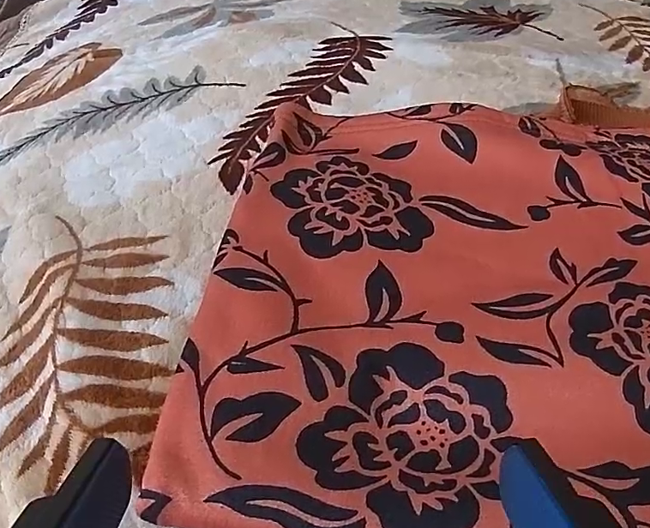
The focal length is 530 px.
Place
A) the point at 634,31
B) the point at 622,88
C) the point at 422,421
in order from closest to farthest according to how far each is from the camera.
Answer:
the point at 422,421, the point at 622,88, the point at 634,31

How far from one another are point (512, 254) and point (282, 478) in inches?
5.47

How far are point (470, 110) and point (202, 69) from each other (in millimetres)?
238

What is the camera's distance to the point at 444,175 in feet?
0.892

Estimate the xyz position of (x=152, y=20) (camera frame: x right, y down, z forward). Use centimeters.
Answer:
(-19.4, -28.2, 53.4)

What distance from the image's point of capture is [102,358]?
22.9cm

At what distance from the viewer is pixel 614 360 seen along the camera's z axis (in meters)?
0.173

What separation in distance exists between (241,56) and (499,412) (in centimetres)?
36.4

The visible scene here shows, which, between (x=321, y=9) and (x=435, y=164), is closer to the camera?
(x=435, y=164)

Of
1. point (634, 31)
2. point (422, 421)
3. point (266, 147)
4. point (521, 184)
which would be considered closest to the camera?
point (422, 421)

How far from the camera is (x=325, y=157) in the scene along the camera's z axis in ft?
0.958

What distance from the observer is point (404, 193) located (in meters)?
0.264

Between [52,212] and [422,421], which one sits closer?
[422,421]

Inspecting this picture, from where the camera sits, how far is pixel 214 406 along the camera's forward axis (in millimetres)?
179

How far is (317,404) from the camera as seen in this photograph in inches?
7.06

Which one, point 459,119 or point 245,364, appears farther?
point 459,119

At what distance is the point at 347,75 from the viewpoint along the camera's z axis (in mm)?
399

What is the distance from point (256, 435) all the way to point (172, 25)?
1.603 ft

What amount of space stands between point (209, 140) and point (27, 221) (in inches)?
5.38

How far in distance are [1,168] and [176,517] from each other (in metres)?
0.341

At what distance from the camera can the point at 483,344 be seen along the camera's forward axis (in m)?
0.187

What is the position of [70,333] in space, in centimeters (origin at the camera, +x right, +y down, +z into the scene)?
(-12.6, 3.3, 23.8)

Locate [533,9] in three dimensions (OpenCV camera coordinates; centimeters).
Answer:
(21.8, -26.9, 47.5)
